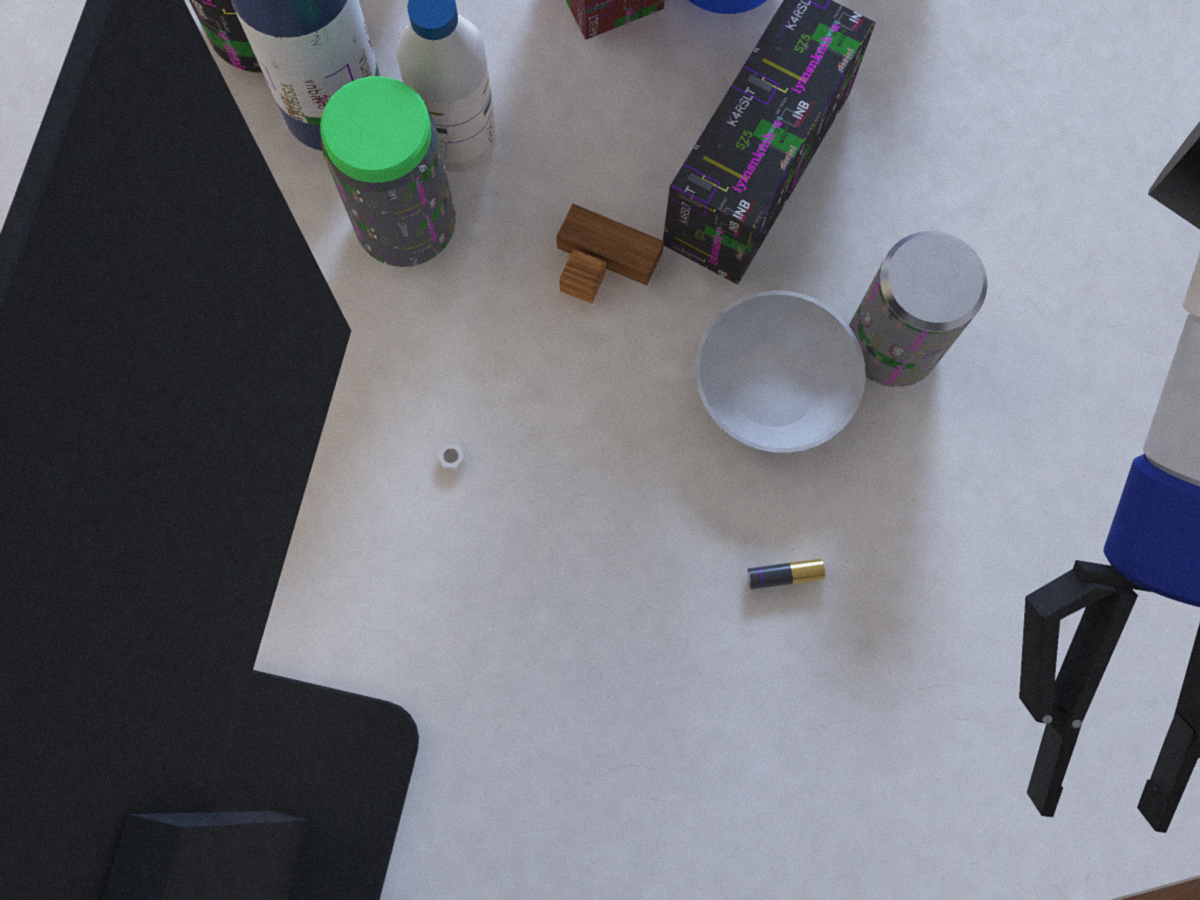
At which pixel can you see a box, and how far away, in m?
(764,134), 0.872 m

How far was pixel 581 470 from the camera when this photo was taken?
0.91m

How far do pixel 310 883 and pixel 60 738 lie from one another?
0.37m

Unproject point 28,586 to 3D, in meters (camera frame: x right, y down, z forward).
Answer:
(-0.189, 0.045, 0.443)

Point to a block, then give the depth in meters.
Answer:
(610,243), 0.933 meters

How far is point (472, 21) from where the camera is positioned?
1.00m

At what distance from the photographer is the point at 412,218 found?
874 millimetres

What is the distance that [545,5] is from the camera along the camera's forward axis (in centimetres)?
100.4

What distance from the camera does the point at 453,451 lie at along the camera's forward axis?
915 millimetres

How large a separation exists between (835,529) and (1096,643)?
11.36 inches

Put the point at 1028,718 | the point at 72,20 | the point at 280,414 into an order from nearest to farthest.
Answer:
the point at 280,414 → the point at 1028,718 → the point at 72,20

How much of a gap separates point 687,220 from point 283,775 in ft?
1.46

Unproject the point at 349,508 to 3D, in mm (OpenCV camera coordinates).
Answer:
(-169, 40, 904)

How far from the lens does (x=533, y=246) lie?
0.95 metres

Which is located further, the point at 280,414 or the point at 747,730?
the point at 747,730

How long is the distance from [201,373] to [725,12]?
23.31 inches

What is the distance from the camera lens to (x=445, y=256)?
95.2cm

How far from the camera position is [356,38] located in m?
0.87

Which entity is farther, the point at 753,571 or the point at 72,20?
the point at 72,20
